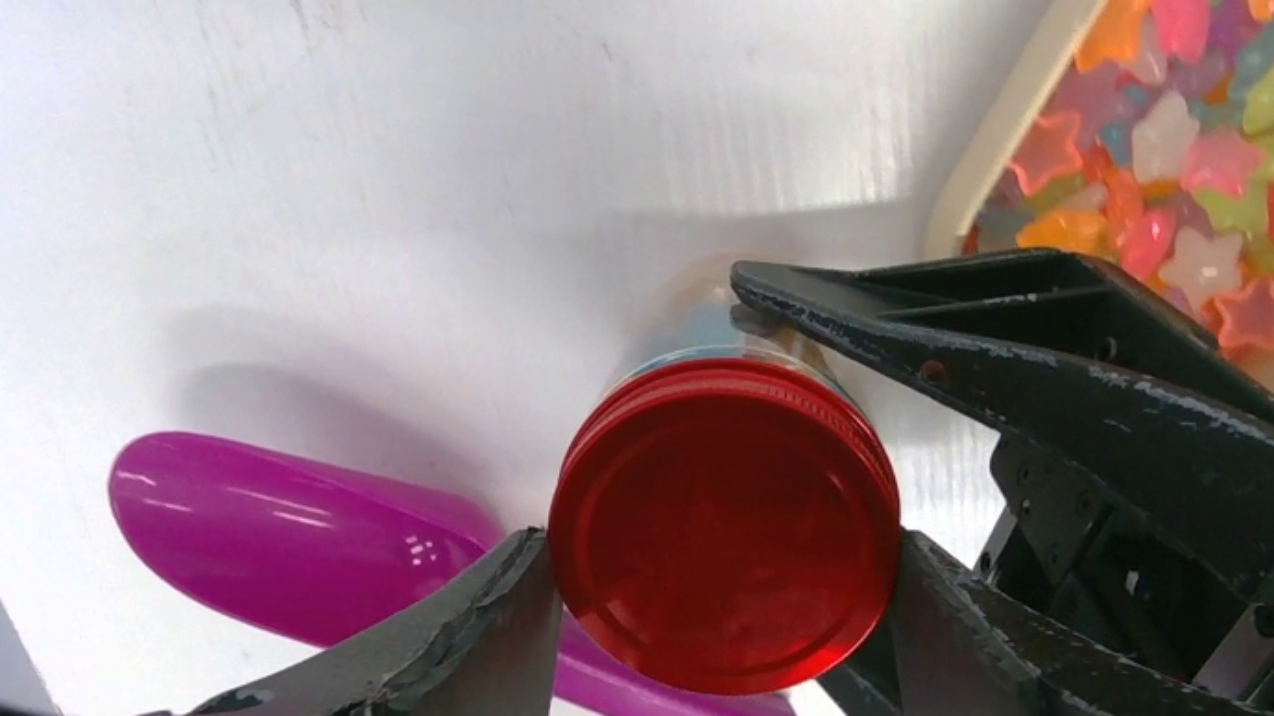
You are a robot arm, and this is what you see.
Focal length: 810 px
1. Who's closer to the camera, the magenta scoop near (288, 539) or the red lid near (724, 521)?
The red lid
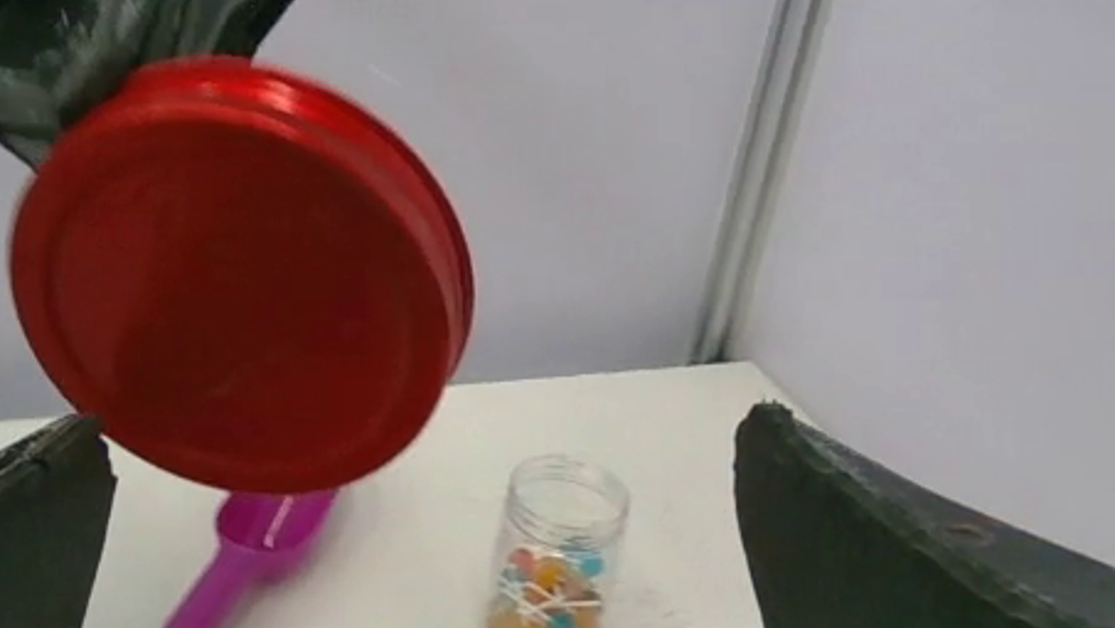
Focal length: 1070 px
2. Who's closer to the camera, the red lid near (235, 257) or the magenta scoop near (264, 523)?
The red lid
